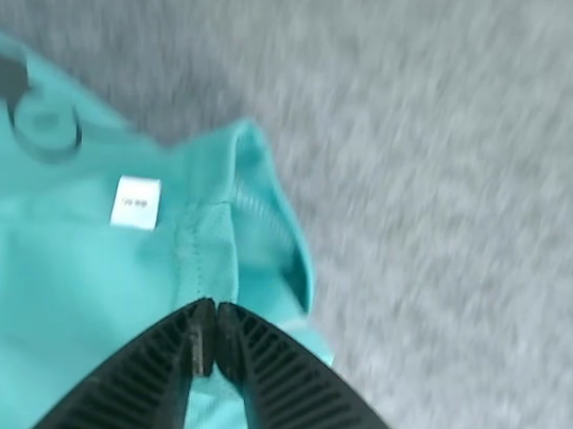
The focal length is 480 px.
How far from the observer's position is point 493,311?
210 mm

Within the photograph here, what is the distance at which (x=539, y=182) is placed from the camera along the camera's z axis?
8.18 inches

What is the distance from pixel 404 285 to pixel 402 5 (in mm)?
113

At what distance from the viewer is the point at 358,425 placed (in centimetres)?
8.6

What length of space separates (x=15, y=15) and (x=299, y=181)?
0.127 meters

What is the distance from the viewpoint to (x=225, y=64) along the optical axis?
19.1 cm

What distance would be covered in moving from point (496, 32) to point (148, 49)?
0.458 ft

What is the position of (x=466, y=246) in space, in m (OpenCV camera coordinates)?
(0.075, 0.013, 0.207)

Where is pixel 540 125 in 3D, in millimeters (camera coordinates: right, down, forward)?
(105, -37, 206)

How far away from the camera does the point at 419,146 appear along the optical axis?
0.202 meters

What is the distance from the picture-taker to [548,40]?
20.4 cm

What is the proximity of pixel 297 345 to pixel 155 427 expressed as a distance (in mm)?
35

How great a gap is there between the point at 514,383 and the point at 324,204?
114 mm

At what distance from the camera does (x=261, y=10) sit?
191 mm

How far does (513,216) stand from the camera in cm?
20.8

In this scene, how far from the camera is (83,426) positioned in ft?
0.266

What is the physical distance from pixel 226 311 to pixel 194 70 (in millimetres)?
109

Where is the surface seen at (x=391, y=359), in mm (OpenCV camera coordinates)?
(44, 62, 207)
